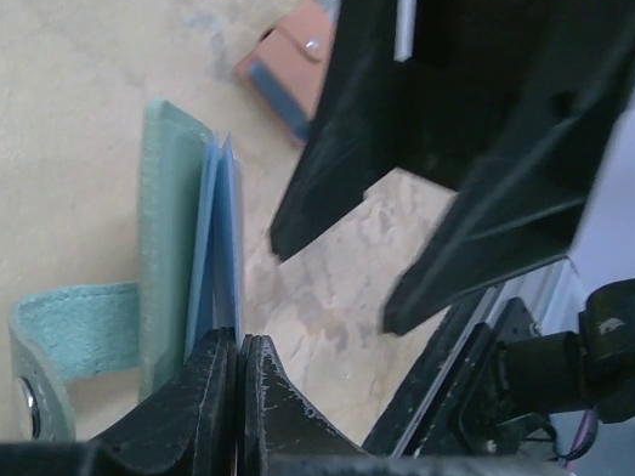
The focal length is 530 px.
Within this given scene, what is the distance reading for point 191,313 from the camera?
11.6cm

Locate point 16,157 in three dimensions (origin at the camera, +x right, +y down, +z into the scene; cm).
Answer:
(-13.6, -3.7, 22.5)

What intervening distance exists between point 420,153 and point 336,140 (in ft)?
0.164

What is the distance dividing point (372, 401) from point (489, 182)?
0.218 meters

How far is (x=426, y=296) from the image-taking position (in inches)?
6.66

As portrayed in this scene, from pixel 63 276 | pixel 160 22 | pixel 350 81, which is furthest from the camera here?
pixel 160 22

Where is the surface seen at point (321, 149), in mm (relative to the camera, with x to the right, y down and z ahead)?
(1, -31, 188)

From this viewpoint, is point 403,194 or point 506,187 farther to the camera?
point 403,194

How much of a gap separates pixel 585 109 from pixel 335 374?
21.9 centimetres

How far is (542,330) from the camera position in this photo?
1.757 feet

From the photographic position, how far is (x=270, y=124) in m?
0.366

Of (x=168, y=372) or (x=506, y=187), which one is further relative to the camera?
(x=506, y=187)

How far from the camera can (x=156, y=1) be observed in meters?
0.325

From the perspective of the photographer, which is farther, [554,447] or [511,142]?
[554,447]

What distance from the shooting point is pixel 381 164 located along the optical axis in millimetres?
219

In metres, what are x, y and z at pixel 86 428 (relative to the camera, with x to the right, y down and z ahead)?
(-0.097, 0.080, 0.209)

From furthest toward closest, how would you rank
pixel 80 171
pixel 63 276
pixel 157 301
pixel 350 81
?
pixel 80 171, pixel 63 276, pixel 350 81, pixel 157 301

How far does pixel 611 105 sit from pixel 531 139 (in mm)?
26

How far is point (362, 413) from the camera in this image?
0.335 metres

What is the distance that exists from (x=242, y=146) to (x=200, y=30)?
0.084 metres

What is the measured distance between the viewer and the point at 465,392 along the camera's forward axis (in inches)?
16.37

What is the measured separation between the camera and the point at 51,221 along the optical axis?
0.227m

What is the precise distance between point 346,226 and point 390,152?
17.2 centimetres
